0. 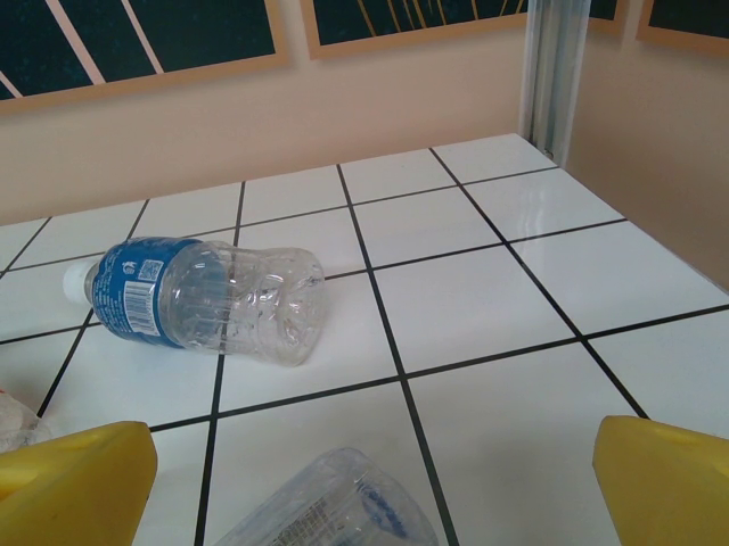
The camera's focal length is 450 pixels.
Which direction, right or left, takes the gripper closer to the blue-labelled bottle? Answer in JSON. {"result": "left"}
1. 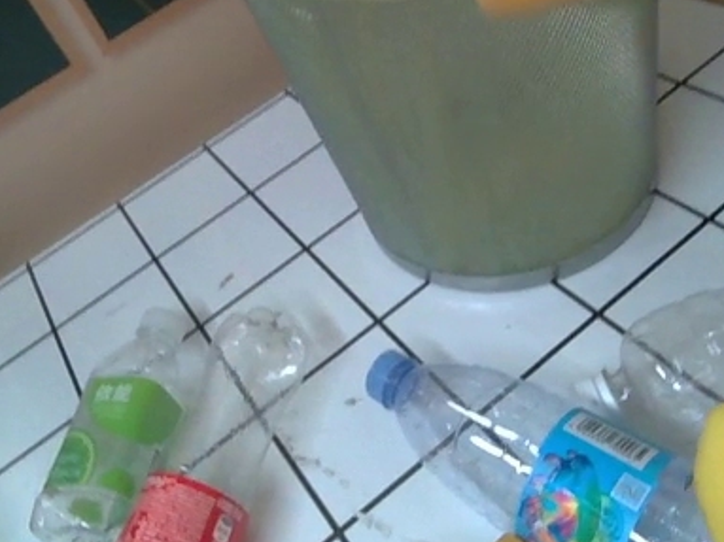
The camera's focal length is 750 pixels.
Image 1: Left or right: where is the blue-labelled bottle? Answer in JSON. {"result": "right"}
